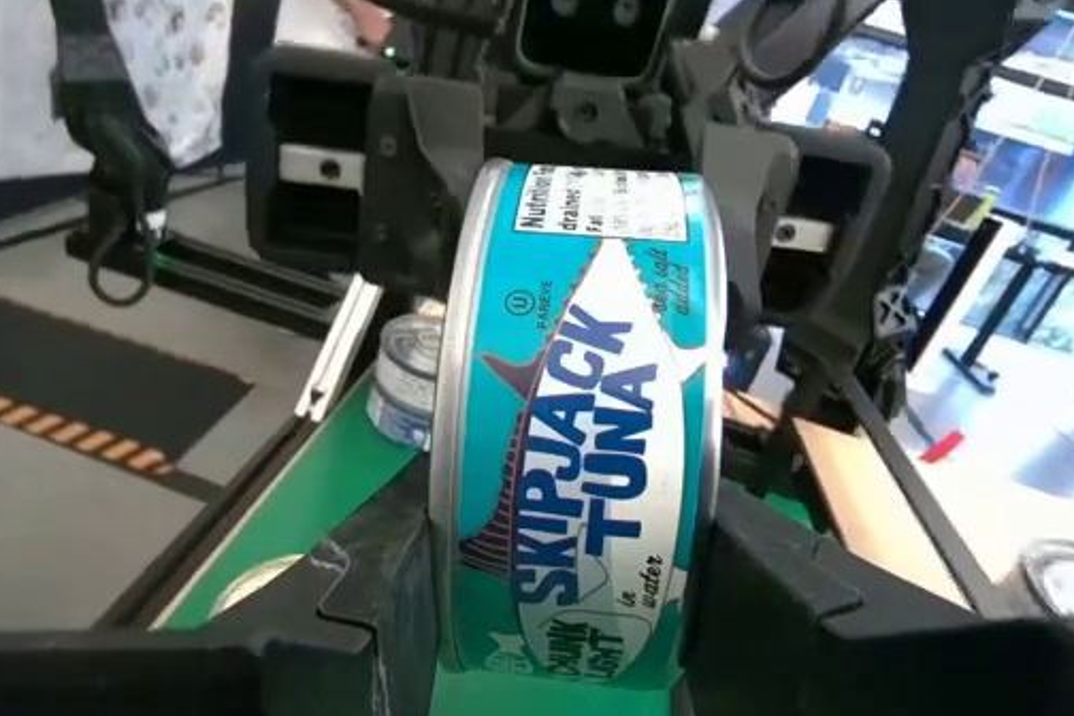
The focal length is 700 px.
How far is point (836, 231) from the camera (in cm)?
21.6
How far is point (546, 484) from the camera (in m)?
0.081
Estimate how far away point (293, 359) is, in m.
2.250
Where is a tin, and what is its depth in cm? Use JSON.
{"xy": [576, 418], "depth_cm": 8.0}
